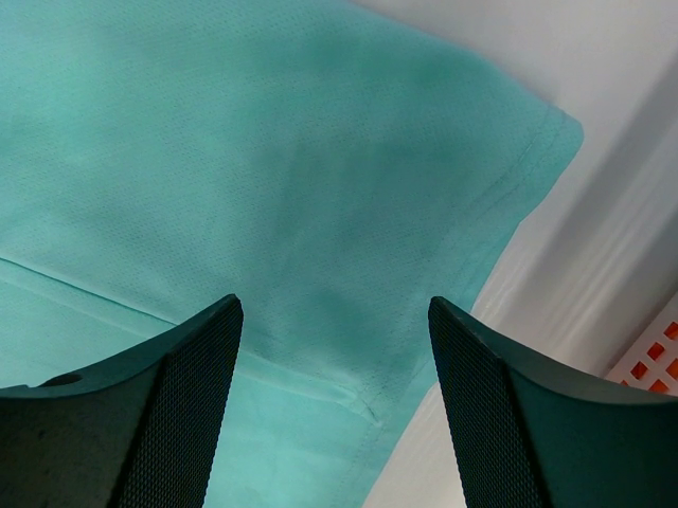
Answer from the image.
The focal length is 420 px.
**Please estimate how far the teal cloth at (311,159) lies ahead of the gripper tips along its pointing axis. In centimetres, please.**
4.5

**side-to-side offset of the teal cloth from fingertips
In centimetres, please. Positive means right.**
-0.8

